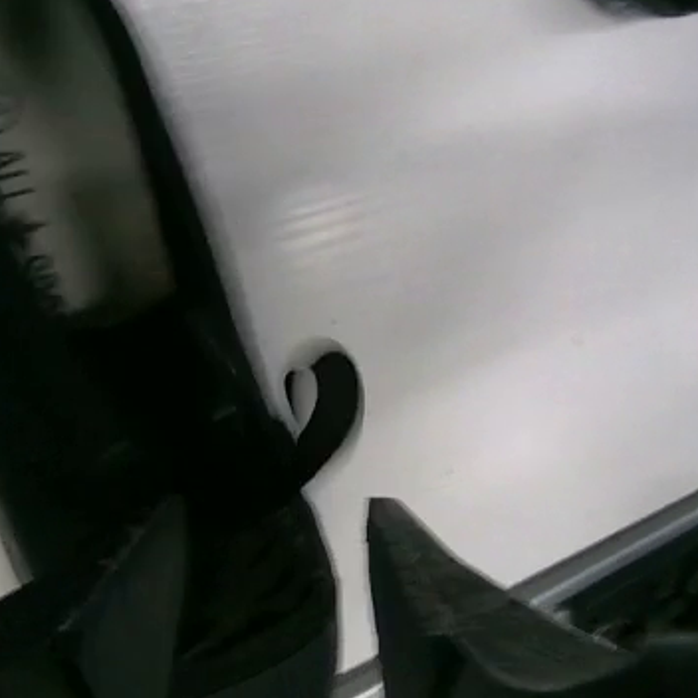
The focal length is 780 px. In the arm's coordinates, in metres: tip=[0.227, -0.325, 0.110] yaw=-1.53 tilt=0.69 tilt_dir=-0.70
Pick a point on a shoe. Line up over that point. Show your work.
Shoe: at (62, 336)
Going straight down, the gripper lands at: (210, 449)
Offset right in the image ≈ -0.026 m
Offset up in the image ≈ 0.026 m
Image right, in the arm's axes = (cos(yaw), sin(yaw)) = (cos(-1.53), sin(-1.53)) = (0.041, -0.999)
Image up, in the arm's axes = (-sin(yaw), cos(yaw)) = (0.999, 0.041)
Move = offset right × image right + offset up × image up = -0.026 × (0.041, -0.999) + 0.026 × (0.999, 0.041) = (0.025, 0.027) m
Goal = tip + move = (0.227, -0.325) + (0.025, 0.027) = (0.252, -0.298) m
Distance to move = √(0.025² + 0.027²) = 0.037 m
Lined up already (within 0.02 m)? 0.037 ≥ 0.02, so no
